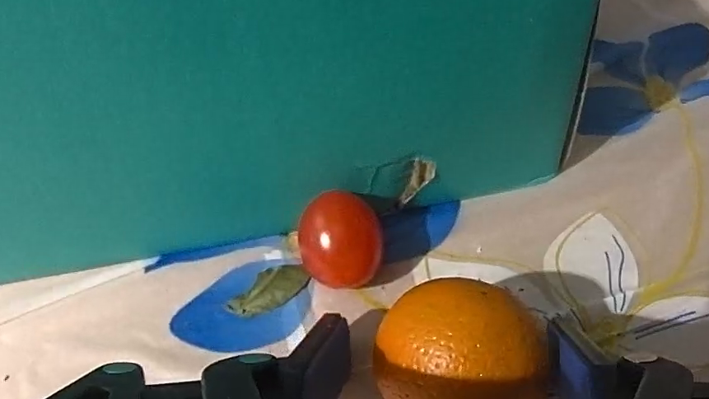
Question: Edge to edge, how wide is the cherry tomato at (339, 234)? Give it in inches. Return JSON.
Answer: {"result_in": 0.9}

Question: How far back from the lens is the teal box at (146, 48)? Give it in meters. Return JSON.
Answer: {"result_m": 0.125}

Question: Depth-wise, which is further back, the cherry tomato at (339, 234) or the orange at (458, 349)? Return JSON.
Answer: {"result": "cherry tomato"}

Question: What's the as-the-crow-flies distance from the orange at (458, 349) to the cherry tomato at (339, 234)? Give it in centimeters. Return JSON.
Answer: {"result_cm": 5.5}

